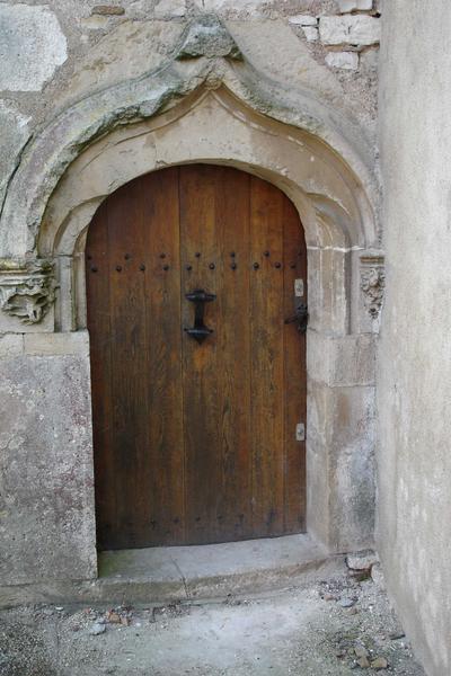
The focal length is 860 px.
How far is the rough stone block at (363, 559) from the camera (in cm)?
420.7
